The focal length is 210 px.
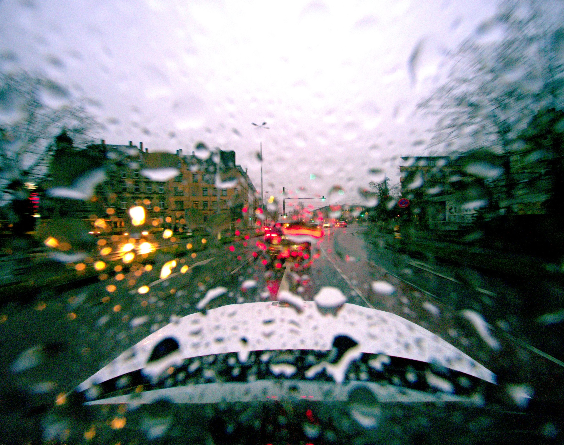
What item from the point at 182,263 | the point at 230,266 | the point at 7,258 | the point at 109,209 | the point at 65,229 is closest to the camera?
the point at 230,266

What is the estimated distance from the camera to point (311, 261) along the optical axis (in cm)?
774

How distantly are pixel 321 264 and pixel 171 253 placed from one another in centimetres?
647

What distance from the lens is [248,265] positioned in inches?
302

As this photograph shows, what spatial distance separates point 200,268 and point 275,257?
2.57m

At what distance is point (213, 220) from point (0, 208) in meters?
34.9

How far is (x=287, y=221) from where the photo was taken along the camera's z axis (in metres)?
7.86

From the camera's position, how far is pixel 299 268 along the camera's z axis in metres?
7.64

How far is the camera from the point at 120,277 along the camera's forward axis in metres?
5.86

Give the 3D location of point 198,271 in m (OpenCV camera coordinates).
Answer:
(-2.76, 1.57, 6.66)

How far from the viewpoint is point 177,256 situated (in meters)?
9.29

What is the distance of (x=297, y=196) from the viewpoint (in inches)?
311

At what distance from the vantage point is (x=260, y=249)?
25.6 ft

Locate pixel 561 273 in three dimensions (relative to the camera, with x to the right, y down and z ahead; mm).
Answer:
(6978, 1306, 5336)

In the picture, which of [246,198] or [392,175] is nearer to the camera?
[392,175]

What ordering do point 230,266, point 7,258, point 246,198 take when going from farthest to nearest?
1. point 246,198
2. point 7,258
3. point 230,266

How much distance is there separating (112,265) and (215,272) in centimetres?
330

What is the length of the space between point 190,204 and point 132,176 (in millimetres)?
14216

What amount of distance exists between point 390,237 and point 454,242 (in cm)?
388

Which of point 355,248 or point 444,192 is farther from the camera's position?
point 444,192

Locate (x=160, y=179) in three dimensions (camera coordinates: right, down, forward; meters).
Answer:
(-30.21, -9.92, 50.78)

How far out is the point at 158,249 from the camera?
35.2 ft

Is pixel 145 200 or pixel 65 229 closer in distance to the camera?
pixel 65 229
